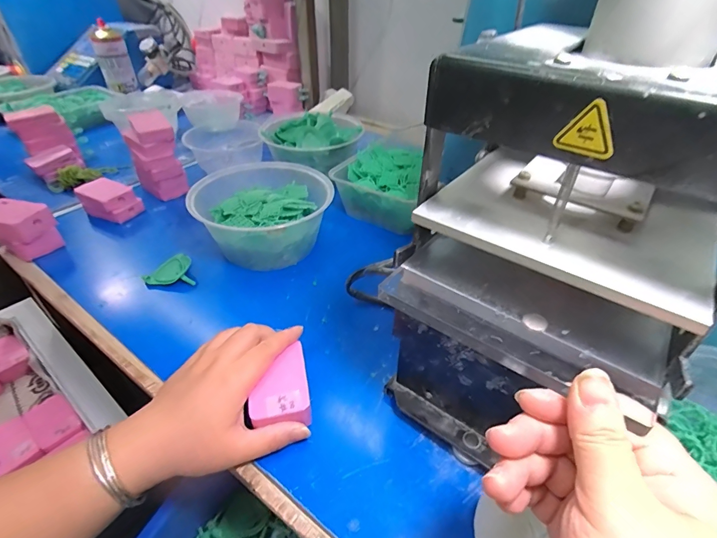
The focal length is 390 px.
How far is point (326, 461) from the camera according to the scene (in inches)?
11.56

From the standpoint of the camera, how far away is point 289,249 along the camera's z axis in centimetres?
45.3

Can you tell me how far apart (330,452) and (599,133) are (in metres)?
0.270

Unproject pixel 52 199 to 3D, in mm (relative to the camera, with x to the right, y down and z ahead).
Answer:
(-476, -108, 613)

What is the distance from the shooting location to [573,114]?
14.8 centimetres

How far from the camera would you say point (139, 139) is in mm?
525

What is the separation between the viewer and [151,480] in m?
0.275

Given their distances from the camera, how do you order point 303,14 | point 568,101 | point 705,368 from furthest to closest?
point 303,14 > point 705,368 > point 568,101

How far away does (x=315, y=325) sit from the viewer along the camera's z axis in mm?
398

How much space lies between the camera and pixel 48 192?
0.626m

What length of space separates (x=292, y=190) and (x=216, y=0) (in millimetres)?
840

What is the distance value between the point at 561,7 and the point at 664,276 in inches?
8.04

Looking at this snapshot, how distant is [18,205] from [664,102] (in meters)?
0.616

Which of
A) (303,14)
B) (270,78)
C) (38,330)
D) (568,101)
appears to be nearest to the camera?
(568,101)

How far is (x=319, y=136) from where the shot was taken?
23.44 inches

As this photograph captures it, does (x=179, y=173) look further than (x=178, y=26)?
No

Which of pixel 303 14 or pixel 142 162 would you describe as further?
pixel 303 14

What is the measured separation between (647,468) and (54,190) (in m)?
0.788

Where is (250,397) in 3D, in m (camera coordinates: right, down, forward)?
(-0.083, 0.098, 0.301)

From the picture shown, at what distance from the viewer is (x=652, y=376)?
174 millimetres

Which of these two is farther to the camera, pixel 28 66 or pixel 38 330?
pixel 28 66

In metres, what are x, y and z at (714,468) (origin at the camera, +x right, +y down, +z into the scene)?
(0.241, 0.135, 0.262)

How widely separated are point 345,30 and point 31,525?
919 millimetres
